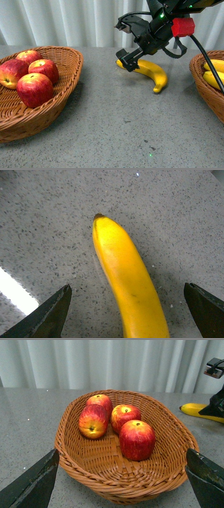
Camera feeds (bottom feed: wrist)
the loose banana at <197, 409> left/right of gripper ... Right.
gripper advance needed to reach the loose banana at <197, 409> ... 13.0 inches.
